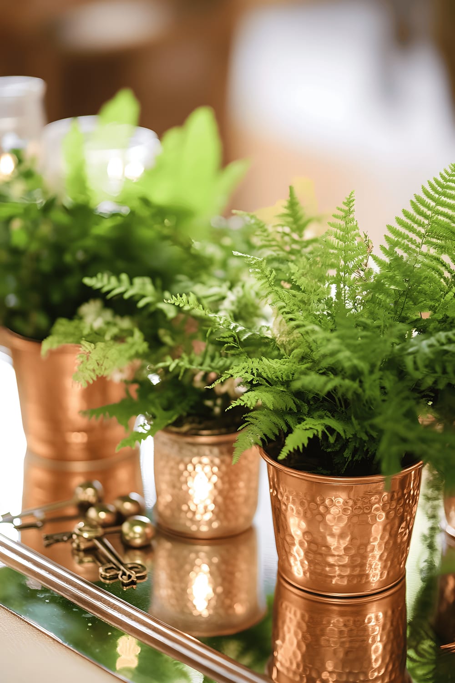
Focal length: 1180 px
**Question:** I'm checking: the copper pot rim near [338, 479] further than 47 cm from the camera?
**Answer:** yes

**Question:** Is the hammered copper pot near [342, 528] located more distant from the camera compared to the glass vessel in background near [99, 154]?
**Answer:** no

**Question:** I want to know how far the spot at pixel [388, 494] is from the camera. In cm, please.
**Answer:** about 77.0 cm

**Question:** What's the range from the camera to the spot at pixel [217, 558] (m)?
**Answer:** about 0.876 m

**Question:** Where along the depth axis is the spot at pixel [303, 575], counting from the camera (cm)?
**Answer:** about 80.9 cm

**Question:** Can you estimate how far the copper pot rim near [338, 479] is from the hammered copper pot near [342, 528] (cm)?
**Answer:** about 3.6 cm

